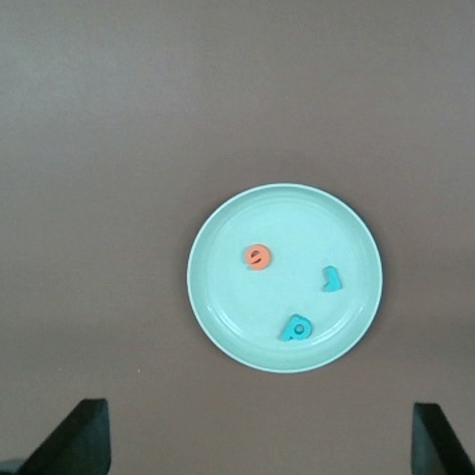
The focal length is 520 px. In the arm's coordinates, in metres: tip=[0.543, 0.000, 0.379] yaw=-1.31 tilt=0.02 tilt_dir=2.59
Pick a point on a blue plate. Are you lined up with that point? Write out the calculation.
Blue plate: pixel (291, 316)
Going straight down, the gripper lands at: (291, 236)
Gap right in the picture ≈ -0.002 m
Gap up in the picture ≈ -0.088 m
Picture right, in the arm's axes = (cos(yaw), sin(yaw)) = (cos(-1.31), sin(-1.31)) = (0.258, -0.966)
Picture up, in the arm's axes = (-sin(yaw), cos(yaw)) = (0.966, 0.258)
Move = gap right * picture right + gap up * picture up = -0.002 * (0.258, -0.966) + (-0.088) * (0.966, 0.258) = (-0.086, -0.021) m
Goal = tip + move = (0.543, 0.000) + (-0.086, -0.021) = (0.457, -0.021) m
Length of the move = sqrt((-0.086)^2 + (-0.021)^2) = 0.089 m
Lined up (within 0.02 m)? 0.089 >= 0.02, so no
